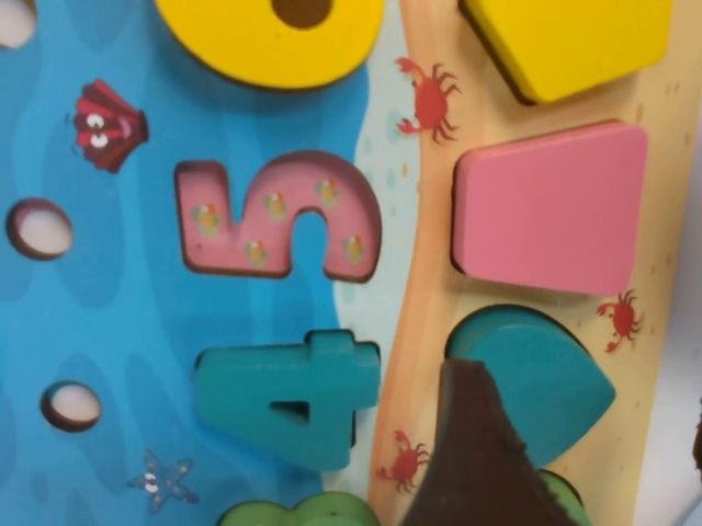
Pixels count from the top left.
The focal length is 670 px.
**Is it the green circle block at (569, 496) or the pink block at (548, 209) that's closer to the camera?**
the pink block

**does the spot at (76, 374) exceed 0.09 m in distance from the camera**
yes

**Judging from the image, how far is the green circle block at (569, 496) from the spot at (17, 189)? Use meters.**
about 0.137 m

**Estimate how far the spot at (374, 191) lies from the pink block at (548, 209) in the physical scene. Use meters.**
about 0.034 m

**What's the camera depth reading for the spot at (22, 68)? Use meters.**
about 0.122 m

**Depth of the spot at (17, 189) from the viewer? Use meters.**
about 0.129 m

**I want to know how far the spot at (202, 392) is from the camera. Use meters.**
about 0.138 m

